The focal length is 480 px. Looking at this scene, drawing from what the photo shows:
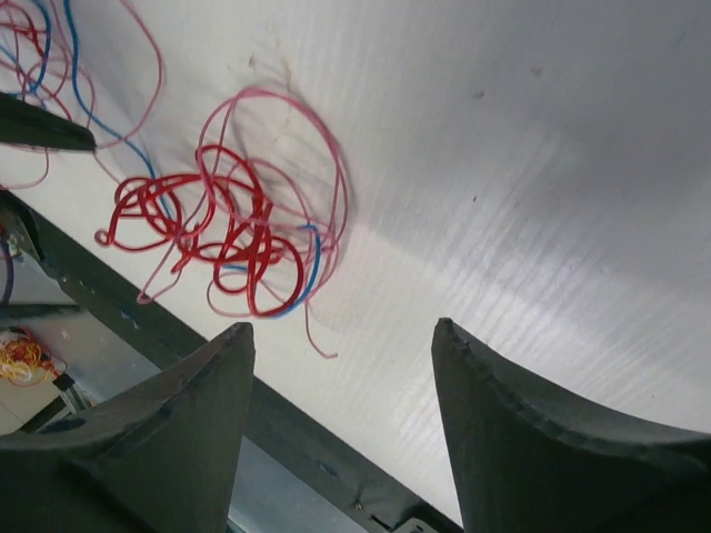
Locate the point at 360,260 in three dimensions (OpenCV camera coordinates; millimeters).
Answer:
(1, -3, 210)

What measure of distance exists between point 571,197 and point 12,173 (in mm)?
414

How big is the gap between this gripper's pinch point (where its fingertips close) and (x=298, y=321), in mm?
125

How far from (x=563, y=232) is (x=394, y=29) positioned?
0.081 m

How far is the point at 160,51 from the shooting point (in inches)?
7.82

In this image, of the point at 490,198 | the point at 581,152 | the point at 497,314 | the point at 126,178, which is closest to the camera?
the point at 581,152

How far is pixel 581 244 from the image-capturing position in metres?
0.150

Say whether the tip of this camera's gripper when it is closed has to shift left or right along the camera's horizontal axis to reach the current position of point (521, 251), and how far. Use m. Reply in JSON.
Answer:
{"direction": "right", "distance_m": 0.061}

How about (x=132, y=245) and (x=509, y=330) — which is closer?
(x=509, y=330)

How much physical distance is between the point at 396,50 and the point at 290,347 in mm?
197

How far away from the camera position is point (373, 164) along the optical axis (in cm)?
17.4

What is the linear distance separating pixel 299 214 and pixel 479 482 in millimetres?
144

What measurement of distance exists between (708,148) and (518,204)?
0.050m

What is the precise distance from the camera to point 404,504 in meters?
0.354

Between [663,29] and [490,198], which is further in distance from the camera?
[490,198]

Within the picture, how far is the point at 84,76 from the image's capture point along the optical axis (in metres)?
0.238

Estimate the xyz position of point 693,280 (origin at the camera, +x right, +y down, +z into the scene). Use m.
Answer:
(0.097, 0.004, 0.138)

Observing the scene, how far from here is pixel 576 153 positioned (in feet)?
0.441

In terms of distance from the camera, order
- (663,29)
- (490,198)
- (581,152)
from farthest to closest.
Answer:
1. (490,198)
2. (581,152)
3. (663,29)

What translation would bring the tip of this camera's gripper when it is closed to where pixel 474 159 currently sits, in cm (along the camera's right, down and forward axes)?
(4.3, -5.2, 0.2)

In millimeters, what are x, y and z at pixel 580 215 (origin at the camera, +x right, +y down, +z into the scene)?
(67, -15, 145)

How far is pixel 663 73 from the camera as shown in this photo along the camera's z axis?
0.114 m

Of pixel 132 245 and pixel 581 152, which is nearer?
pixel 581 152

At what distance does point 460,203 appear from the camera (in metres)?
0.165

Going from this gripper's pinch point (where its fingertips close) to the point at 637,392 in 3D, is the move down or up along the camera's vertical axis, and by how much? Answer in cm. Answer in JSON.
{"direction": "down", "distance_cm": 2.7}

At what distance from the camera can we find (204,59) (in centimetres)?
18.7

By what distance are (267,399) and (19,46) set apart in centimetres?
27.6
